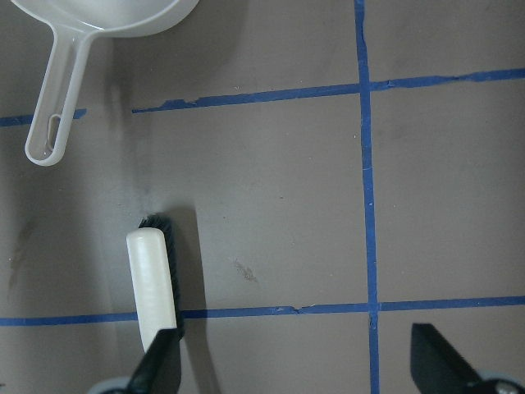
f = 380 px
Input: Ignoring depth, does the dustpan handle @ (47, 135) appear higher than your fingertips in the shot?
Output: Yes.
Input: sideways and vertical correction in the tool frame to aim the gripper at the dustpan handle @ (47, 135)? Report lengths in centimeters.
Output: Left by 21.0 cm / up by 9.2 cm.
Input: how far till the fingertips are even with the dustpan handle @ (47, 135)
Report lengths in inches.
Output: About 7.8 in.
